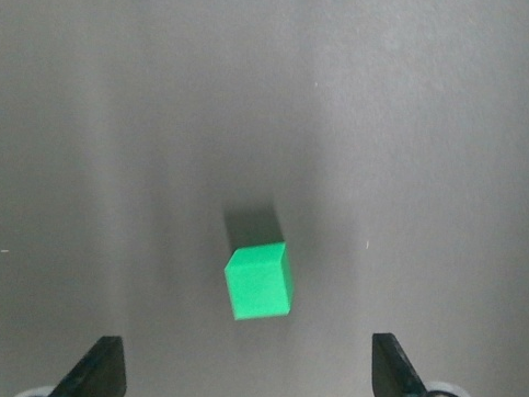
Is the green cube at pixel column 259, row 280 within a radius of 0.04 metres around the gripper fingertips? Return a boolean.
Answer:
false
